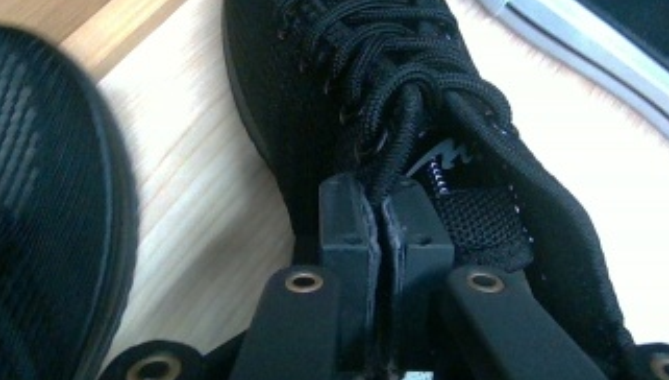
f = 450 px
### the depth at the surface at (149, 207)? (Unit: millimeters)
198

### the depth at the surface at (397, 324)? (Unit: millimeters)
85

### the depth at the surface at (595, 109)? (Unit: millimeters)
225

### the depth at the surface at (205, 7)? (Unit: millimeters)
226

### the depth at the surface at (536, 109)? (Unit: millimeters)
223

